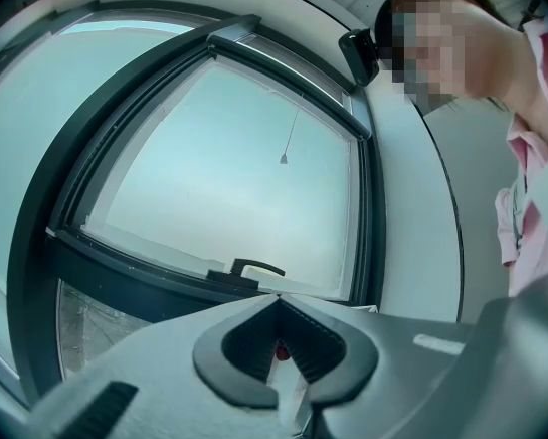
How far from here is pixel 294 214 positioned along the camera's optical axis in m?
0.461

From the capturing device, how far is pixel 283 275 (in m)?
0.358

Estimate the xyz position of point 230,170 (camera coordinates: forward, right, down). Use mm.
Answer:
(399, -118, -134)

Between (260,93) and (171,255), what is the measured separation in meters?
0.639

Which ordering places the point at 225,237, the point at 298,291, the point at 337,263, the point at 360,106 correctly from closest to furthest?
1. the point at 225,237
2. the point at 298,291
3. the point at 337,263
4. the point at 360,106

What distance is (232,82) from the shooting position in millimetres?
456

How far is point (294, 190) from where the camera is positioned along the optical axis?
1.568 feet

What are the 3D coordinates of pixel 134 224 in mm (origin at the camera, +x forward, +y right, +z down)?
(275, -318, 9)

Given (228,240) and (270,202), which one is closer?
(228,240)

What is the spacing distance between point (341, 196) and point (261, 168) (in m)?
0.336

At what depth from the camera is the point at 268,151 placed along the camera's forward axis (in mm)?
464

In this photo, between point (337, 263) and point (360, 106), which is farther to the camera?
point (360, 106)

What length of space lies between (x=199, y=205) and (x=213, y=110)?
0.321 metres

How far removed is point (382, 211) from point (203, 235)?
595mm

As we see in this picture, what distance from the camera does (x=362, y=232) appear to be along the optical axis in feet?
1.636

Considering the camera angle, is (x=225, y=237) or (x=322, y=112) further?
(x=322, y=112)

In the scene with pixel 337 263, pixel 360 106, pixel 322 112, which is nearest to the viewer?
pixel 337 263

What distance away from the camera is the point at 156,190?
1.011 ft

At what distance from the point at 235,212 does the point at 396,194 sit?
58.5 centimetres

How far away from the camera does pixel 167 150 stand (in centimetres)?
33.2

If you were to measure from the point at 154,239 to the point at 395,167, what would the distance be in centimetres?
84.6

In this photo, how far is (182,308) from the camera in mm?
235

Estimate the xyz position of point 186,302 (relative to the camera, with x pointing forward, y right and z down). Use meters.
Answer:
(0.240, -0.163, 0.155)
